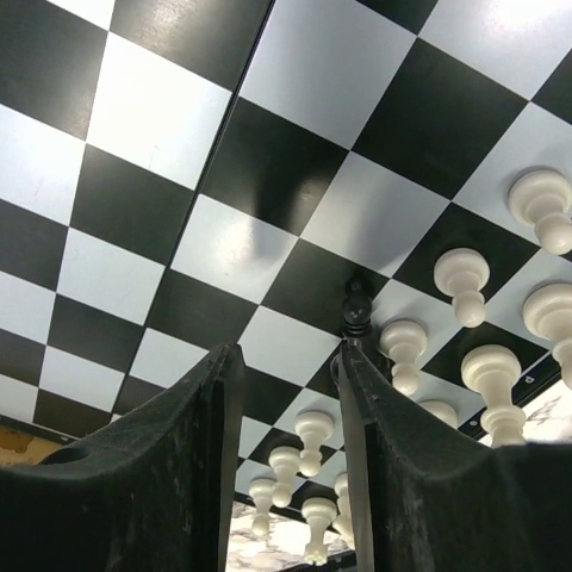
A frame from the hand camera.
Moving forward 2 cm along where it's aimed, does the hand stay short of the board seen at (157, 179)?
Yes
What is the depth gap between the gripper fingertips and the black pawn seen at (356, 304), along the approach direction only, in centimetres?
Roughly 2.0 cm.
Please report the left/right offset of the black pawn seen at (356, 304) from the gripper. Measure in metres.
Just about 0.021 m right.
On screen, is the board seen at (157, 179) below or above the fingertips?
The board seen at (157, 179) appears above the fingertips in the image.
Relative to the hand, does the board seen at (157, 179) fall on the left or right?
Confirmed: left.
